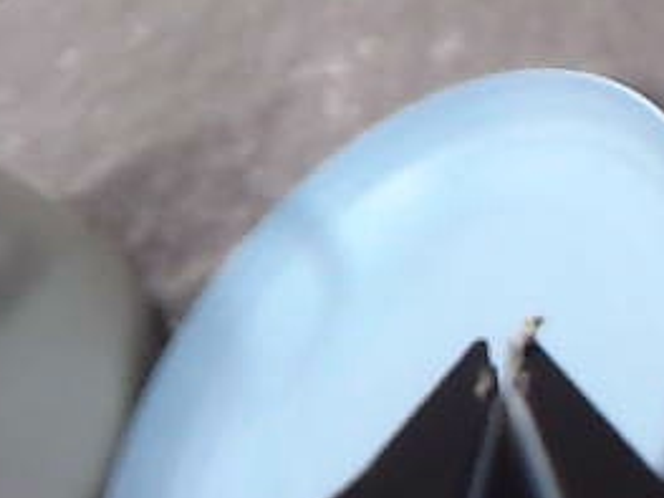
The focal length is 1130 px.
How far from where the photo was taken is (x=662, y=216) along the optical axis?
0.960 ft

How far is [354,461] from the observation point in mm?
331

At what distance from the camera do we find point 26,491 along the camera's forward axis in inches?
13.53

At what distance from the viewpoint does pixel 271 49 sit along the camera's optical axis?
0.546 meters

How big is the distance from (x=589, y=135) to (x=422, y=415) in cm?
23.1

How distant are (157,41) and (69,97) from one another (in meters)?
0.074

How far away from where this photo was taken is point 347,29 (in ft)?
1.653

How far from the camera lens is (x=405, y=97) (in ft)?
1.431

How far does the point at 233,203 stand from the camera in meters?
0.478

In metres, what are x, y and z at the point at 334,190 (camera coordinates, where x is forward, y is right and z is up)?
(0.386, 0.001, 0.020)

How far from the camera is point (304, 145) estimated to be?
46.6 cm

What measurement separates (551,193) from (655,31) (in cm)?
6.7

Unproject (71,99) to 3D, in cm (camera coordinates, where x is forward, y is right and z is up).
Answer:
(69.1, -15.0, 8.8)

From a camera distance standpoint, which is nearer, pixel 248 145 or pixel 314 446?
pixel 314 446

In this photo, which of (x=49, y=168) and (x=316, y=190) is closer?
(x=316, y=190)

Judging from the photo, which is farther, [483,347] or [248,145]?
[248,145]

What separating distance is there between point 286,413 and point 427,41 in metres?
0.166
